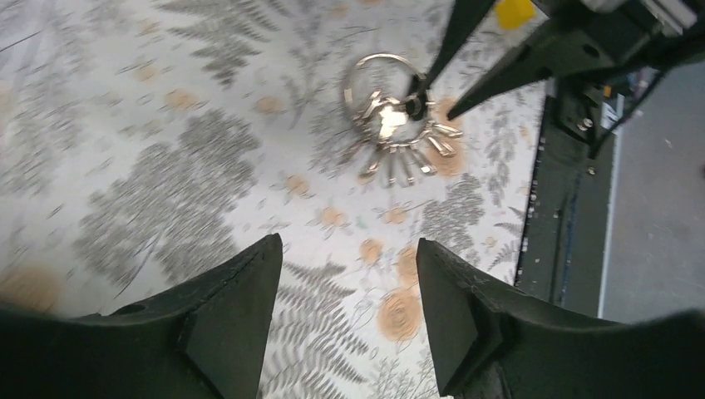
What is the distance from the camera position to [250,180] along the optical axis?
0.251 meters

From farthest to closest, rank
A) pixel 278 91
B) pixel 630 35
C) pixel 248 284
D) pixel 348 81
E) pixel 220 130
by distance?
1. pixel 348 81
2. pixel 278 91
3. pixel 220 130
4. pixel 630 35
5. pixel 248 284

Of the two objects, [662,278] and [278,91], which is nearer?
[278,91]

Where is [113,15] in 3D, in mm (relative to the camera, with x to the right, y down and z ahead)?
(-155, -121, 228)

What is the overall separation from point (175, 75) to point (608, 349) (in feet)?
0.882

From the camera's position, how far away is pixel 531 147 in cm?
37.5

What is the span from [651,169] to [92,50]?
60.4 cm

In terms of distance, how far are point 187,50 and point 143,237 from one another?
0.130 metres

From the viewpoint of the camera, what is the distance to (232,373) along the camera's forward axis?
9.1cm

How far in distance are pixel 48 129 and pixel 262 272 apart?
183mm

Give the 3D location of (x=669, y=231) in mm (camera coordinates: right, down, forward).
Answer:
(411, 37, 460)

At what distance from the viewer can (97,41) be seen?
0.222m

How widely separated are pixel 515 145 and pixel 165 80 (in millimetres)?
320

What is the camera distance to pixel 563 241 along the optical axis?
0.374 meters

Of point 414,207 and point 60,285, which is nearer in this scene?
point 60,285

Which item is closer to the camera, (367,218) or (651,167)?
(367,218)

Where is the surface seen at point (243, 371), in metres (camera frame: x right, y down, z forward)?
(-0.031, 0.048, 0.101)

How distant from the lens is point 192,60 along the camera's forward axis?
245 mm

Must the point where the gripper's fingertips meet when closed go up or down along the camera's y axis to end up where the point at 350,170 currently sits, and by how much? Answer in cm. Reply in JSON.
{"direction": "up", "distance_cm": 4.4}

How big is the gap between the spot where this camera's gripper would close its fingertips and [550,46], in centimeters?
12.1

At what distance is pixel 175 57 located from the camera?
24.1 centimetres

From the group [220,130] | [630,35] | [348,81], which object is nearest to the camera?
[630,35]

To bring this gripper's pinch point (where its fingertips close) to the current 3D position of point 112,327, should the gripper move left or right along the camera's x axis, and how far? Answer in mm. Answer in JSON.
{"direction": "left", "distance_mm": 31}

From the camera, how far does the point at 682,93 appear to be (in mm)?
521

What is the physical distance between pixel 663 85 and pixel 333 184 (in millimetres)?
532

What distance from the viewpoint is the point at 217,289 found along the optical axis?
0.289 feet

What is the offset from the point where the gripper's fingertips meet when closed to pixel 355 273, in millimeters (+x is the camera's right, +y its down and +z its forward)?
(3, 35, 125)
